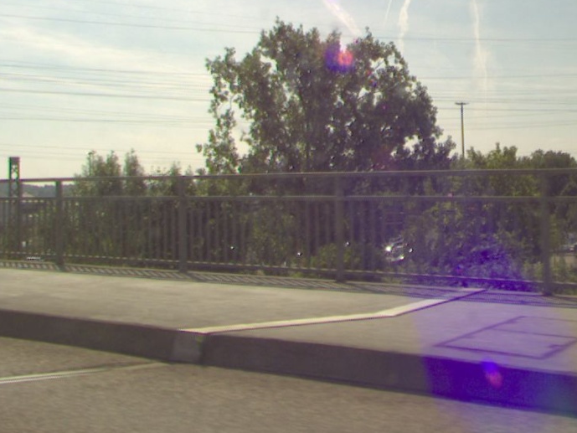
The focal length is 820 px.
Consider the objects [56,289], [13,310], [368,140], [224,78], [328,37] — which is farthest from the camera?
[224,78]

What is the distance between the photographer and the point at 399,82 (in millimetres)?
56260

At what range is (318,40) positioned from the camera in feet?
191

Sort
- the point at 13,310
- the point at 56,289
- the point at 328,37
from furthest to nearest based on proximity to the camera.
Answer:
the point at 328,37, the point at 56,289, the point at 13,310

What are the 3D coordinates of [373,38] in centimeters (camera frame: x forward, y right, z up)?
(5554, 591, 1178)

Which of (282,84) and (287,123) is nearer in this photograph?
(287,123)

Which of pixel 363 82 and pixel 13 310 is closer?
pixel 13 310

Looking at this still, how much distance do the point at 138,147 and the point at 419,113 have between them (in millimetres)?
22272

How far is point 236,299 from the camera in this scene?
816 cm

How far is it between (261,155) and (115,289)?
46923mm

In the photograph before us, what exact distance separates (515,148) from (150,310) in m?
51.8

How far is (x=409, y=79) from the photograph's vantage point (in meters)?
57.1

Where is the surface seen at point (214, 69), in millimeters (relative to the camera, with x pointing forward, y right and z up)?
(58303, -5001, 9914)

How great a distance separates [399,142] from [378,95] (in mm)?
4611

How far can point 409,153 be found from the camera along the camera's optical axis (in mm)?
57343

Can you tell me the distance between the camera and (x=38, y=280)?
1027cm

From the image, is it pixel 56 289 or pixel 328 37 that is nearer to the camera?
pixel 56 289

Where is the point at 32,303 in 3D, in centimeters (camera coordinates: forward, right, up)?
(819, -235, -76)

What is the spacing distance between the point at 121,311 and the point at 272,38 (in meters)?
45.6

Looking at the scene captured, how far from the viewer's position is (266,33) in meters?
53.5

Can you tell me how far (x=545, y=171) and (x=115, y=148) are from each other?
3241 centimetres

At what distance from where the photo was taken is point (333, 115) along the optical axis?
51.4 metres

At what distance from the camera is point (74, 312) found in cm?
759
